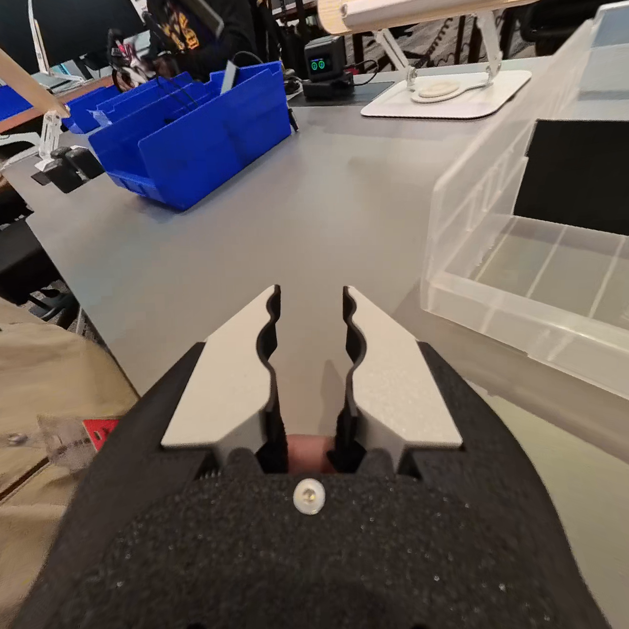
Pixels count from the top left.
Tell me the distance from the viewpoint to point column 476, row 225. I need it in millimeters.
175 mm.
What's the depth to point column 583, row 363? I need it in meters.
0.123 m.
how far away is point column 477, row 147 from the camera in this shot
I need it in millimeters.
137 mm.
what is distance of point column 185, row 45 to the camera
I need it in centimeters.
108.0 cm.
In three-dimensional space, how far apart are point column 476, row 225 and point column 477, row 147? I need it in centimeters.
5.3 cm.
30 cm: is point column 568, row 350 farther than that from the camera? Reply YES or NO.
NO.
